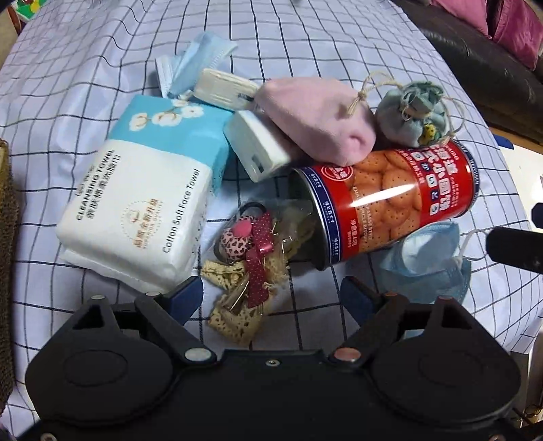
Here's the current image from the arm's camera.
Depth-wise, which is further back, the point at <371, 217> or the point at <300, 281>?
a. the point at <371, 217>
b. the point at <300, 281>
b.
Could you estimate how far the point at <248, 368> is from the camera?
a. 2 centimetres
b. 3 centimetres
c. 6 centimetres
c.
Which of the point at <142, 67> and the point at <83, 219> is at the front, depth-wise?
a. the point at <83, 219>
b. the point at <142, 67>
a.
Please verify whether the lens is less than 9 centimetres from the point at <252, 136>.
a. Yes
b. No
b.
Estimate the camera's range to the point at <317, 301>.
a. 35 centimetres
b. 5 centimetres
c. 18 centimetres
d. 9 centimetres
c.
need distance the point at <300, 281> to the point at <252, 136>
a. 11 centimetres
b. 21 centimetres
c. 6 centimetres
a.
Using depth, how far is the point at <371, 217> from the point at <317, 301>?
a. 16 centimetres
b. 8 centimetres
b.
Between the point at <142, 67> and the point at <83, 219>, how far is it?
a. 21 centimetres
b. 12 centimetres
c. 36 centimetres
a.
